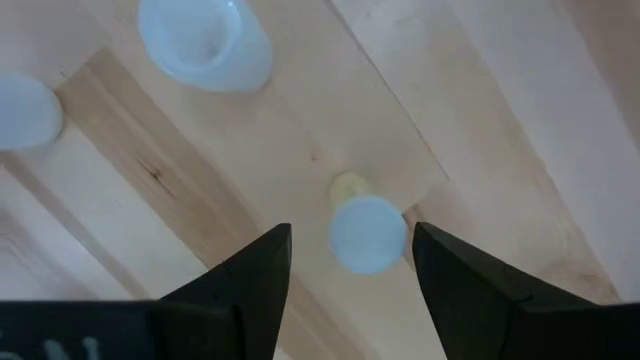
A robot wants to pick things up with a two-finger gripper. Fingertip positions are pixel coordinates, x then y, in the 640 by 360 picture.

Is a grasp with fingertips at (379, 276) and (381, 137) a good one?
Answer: Yes

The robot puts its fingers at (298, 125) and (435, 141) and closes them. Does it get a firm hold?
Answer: No

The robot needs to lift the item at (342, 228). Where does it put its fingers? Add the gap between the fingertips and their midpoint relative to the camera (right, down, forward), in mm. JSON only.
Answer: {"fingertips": [[304, 233], [409, 188]], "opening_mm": 49, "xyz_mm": [14, 11, 140]}

